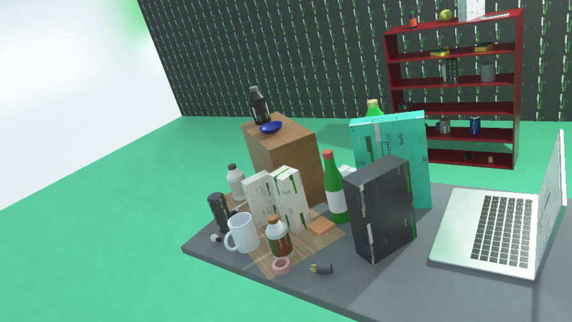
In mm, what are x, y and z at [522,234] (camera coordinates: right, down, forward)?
(563, 175, 868)

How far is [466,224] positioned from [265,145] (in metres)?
0.601

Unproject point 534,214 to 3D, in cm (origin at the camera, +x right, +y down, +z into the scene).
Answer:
(62.5, 13.4, 91.9)

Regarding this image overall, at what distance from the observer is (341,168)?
1265 mm

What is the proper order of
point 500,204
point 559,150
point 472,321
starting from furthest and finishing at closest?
point 500,204, point 559,150, point 472,321

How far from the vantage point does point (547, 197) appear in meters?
0.822

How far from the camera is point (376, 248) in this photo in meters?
0.902

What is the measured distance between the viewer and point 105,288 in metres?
2.501

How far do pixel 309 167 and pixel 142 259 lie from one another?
204.2cm

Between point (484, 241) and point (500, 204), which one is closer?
point (484, 241)

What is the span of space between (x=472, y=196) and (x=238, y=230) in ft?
2.220

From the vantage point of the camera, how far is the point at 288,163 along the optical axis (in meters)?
1.127

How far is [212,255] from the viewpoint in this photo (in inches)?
43.81

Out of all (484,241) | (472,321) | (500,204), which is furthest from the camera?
(500,204)

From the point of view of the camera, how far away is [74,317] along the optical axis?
2311mm

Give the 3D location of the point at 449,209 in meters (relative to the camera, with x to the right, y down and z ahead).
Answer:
(0.456, 0.134, 1.016)

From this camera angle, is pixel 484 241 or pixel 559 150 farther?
pixel 484 241

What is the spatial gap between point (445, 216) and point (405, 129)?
26.4cm

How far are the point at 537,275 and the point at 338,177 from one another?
0.503 meters

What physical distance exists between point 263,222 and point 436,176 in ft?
6.426

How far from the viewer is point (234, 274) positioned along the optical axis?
2.307 metres

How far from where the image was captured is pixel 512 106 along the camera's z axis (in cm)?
249.7
